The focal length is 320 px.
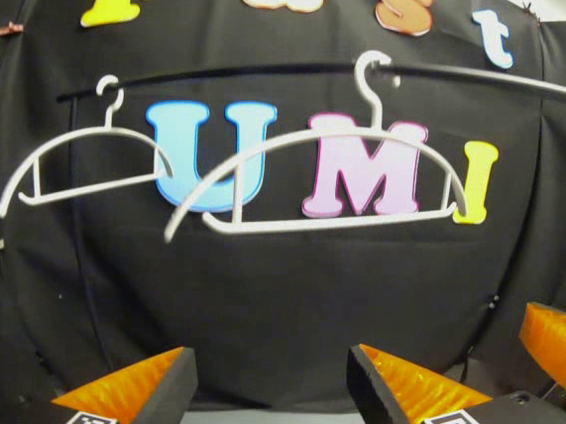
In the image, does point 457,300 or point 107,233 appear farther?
point 457,300

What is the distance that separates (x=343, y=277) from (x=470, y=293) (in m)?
0.575

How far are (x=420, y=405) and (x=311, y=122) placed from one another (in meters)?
0.782

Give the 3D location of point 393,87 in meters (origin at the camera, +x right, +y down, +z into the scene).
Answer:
(0.310, -0.392, 0.785)

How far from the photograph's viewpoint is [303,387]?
3.339 ft

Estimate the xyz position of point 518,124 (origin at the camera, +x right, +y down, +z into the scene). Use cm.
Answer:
(87.0, -35.9, 88.3)

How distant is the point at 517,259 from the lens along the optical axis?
3.296 ft

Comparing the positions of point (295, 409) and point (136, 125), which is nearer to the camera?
point (136, 125)

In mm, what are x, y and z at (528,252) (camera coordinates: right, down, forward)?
(974, 183, 967)

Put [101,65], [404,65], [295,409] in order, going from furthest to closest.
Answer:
1. [295,409]
2. [101,65]
3. [404,65]

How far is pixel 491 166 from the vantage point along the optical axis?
901 millimetres

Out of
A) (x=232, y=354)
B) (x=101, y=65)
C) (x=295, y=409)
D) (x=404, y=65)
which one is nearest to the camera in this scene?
(x=404, y=65)

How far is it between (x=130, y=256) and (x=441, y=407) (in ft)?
2.801

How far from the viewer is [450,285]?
3.265 ft

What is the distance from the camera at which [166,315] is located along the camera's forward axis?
0.849m

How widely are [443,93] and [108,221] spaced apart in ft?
3.449

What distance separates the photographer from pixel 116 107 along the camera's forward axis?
1.456 feet

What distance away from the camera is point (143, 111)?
718mm

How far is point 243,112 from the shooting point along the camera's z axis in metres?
0.758

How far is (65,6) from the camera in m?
0.584

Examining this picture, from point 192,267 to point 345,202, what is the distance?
46.2 centimetres

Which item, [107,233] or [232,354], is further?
[232,354]

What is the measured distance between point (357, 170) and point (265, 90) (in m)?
0.341
